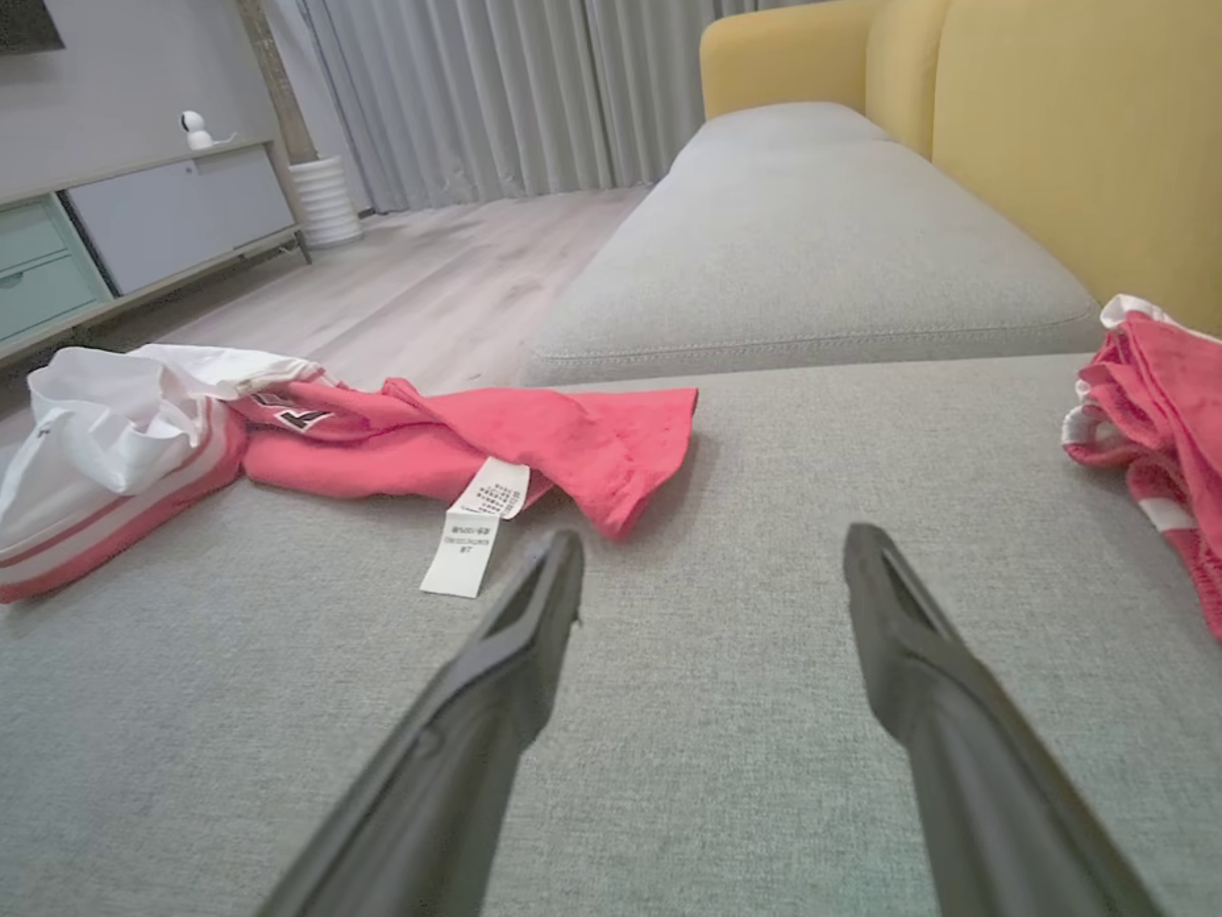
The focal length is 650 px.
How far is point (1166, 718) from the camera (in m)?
0.18
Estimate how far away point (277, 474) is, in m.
0.33
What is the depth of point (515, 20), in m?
3.13
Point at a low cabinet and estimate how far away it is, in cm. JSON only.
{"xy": [163, 218], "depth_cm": 206.5}
